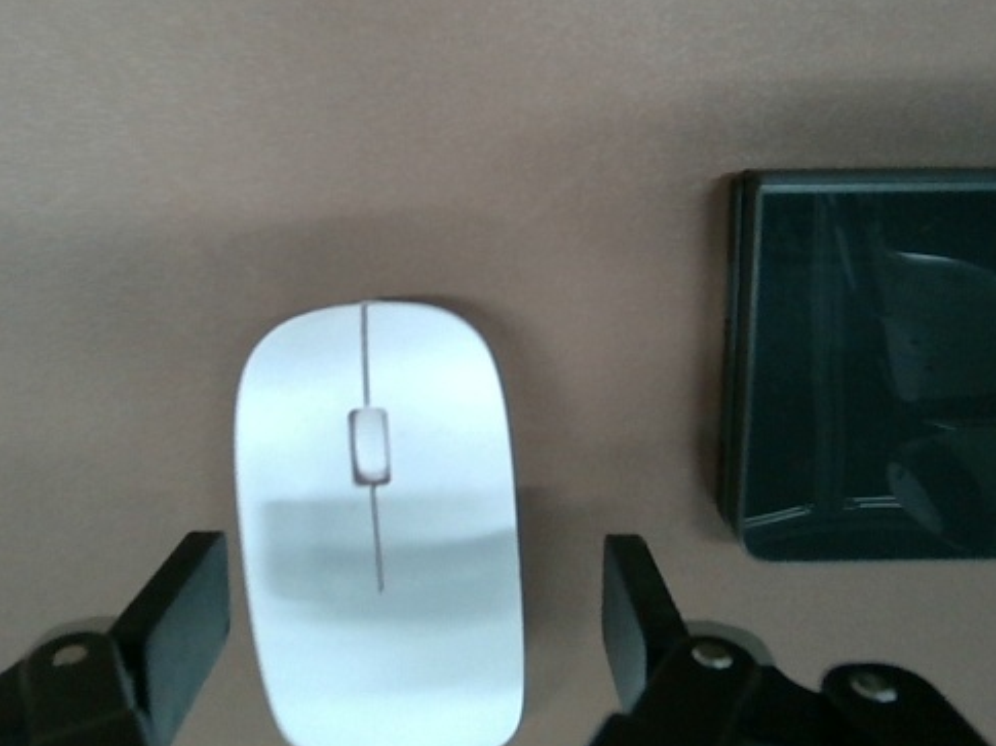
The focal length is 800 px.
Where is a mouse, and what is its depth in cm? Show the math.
Pixel: (372, 438)
Endpoints: (241, 543), (516, 526)
Apparent size = sqrt((516 - 241)^2 + (543 - 526)^2) = 276 px
Physical size ≈ 5.6 cm
Depth = focal length * physical size / apparent size = 800 * 5.6 / 276 = 16.2 cm
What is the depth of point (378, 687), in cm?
16.7
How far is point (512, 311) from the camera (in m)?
0.174
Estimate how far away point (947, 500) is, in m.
0.167
